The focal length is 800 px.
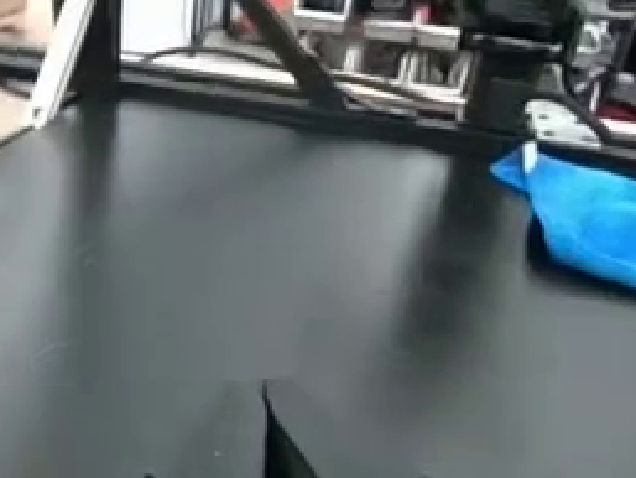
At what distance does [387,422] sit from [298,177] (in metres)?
0.295

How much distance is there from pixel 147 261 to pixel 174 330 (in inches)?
3.08

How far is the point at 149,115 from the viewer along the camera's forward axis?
72.3 centimetres

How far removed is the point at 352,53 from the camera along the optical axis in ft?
7.989

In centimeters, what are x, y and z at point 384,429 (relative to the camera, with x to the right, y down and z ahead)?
(2.8, 8.4, 35.9)

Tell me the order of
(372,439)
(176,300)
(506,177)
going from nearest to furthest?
(372,439)
(176,300)
(506,177)

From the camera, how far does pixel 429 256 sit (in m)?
0.529

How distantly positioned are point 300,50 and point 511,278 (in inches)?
12.61

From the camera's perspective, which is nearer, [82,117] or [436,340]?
[436,340]

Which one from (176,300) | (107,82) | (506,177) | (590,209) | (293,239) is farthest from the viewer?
(107,82)

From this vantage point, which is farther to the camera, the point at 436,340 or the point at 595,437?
the point at 436,340

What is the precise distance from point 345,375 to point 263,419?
0.309m

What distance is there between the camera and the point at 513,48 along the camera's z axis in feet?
2.279

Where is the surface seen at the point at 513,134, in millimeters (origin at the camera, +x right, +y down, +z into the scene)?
(161, -88, 722)

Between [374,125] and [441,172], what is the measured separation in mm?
97

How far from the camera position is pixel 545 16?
0.503 metres

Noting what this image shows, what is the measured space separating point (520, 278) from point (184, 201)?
0.225m

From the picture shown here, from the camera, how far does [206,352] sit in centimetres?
39.1

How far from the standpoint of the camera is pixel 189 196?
1.841ft

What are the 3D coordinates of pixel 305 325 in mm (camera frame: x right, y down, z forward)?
(-8, 46, 427)

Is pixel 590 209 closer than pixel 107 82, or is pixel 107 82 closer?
pixel 590 209

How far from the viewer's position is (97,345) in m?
0.381

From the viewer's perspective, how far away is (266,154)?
0.663 m
